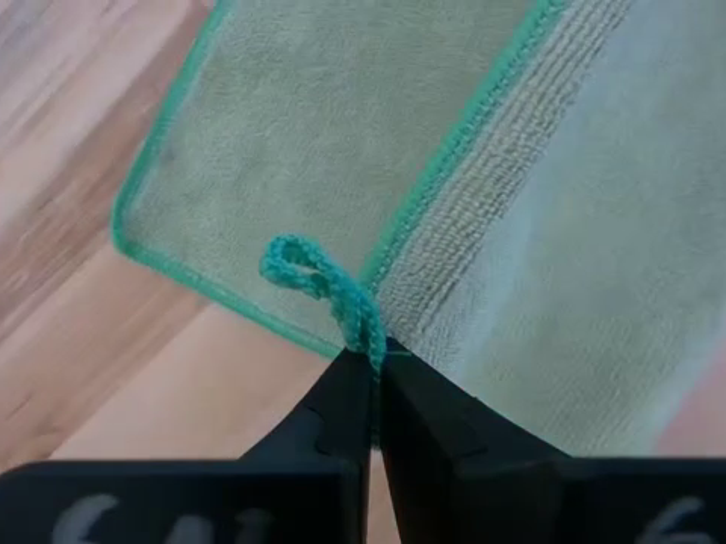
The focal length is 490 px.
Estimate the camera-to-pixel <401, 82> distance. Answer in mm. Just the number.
176
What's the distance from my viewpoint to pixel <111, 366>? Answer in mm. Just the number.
180
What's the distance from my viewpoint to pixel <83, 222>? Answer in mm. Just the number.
176
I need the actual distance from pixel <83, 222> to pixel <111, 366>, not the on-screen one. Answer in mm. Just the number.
56
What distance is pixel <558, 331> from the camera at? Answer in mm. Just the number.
177
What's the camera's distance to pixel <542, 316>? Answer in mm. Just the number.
176
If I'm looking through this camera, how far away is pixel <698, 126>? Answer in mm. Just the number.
170
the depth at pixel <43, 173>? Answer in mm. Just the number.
174
